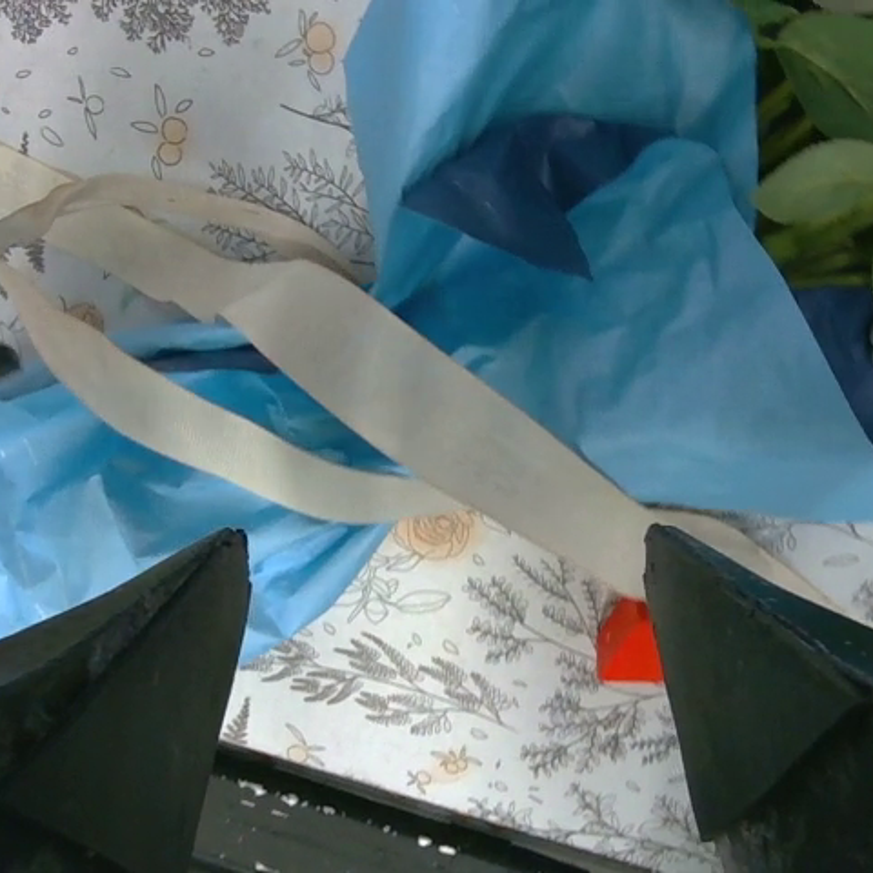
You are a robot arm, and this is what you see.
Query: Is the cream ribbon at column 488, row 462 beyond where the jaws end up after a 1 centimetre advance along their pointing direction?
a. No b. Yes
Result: b.
